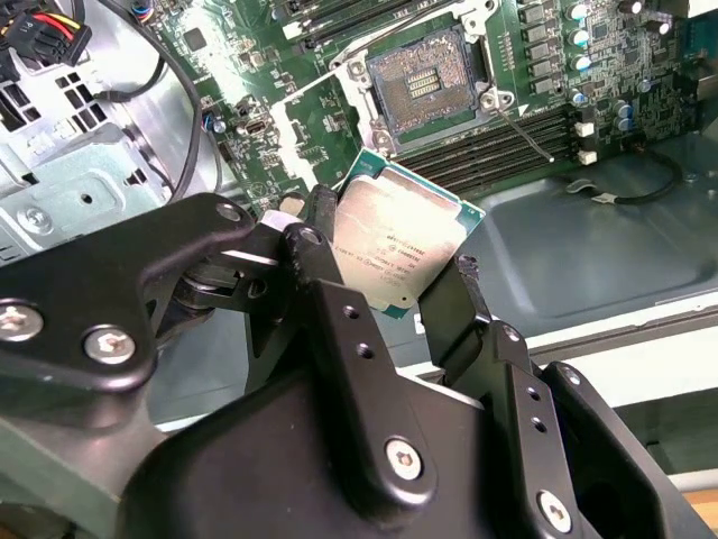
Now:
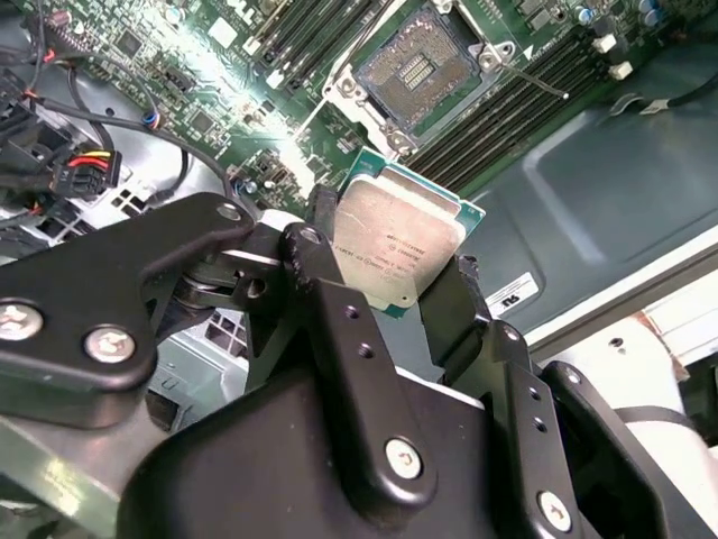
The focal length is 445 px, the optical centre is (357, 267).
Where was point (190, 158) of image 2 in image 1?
[164, 69]
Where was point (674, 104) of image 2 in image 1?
[619, 202]
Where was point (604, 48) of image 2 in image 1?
[583, 133]
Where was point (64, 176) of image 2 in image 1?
[25, 27]
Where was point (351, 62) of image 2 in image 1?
[369, 48]
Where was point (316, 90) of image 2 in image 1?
[325, 59]
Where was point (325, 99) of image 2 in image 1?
[333, 72]
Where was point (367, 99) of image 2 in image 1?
[369, 89]
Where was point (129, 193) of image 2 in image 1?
[78, 79]
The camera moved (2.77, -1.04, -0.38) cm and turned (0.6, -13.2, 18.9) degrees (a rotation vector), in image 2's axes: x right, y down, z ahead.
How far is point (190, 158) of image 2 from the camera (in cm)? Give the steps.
In image 1: (164, 69)
Lens distortion: small
Without the rotation = (164, 69) rotated by (-0.6, 13.2, -18.9) degrees = (228, 141)
Shift in x = 228 − 190 = 38 px
Pixels from centre = 228 − 357 = -129 px
Depth = (focal length × move right − pixels from centre × move ahead) / shift = (445 × 2.77 − (-129) × (-0.38)) / 38 = (1232.65 − 49.02) / 38 = 1183.63 / 38 = 31.1 cm
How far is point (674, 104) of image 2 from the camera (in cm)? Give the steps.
In image 1: (619, 202)
Lens distortion: small
Without the rotation = (619, 202) rotated by (-0.6, 13.2, -18.9) degrees = (735, 81)
Shift in x = 735 − 674 = 61 px
Pixels from centre = 735 − 357 = 378 px
Depth = (focal length × move right − pixels from centre × move ahead) / shift = (445 × 2.77 − 378 × (-0.38)) / 61 = (1232.65 − (-143.64)) / 61 = 1376.29 / 61 = 22.6 cm
